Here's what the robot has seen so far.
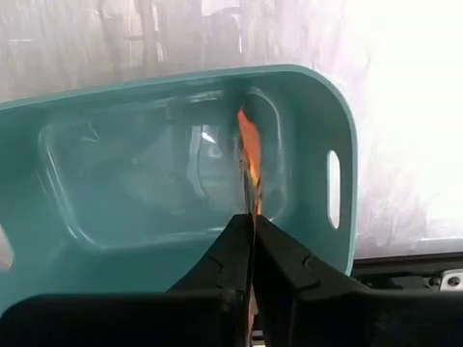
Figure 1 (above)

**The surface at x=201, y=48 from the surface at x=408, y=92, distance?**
147mm

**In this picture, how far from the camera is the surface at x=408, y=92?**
222mm

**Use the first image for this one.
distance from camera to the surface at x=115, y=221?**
243mm

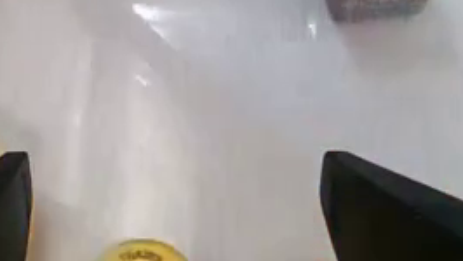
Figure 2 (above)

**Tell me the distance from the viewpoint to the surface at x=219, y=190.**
378mm

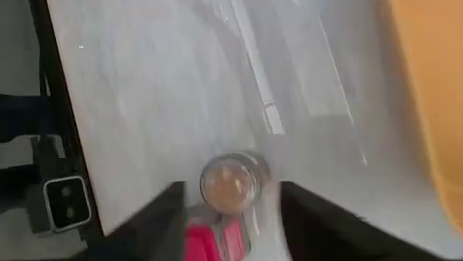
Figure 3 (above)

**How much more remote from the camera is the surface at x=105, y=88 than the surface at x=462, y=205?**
93mm

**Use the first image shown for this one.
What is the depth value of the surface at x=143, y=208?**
241mm

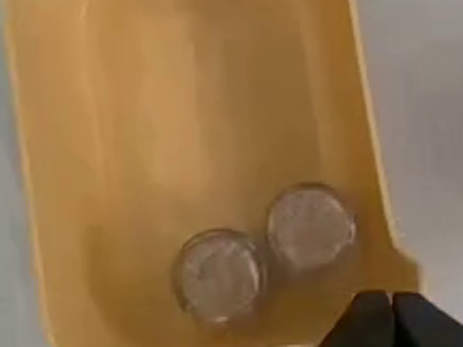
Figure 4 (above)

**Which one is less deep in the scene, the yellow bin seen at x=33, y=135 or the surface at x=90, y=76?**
the yellow bin seen at x=33, y=135

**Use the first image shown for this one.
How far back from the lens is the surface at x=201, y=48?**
203mm

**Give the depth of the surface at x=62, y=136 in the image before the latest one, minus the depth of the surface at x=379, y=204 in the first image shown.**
46mm

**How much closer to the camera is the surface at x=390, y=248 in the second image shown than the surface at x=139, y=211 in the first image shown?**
152mm

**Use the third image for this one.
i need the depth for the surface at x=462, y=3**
220mm

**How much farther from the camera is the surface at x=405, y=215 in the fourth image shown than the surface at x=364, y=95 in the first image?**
124mm

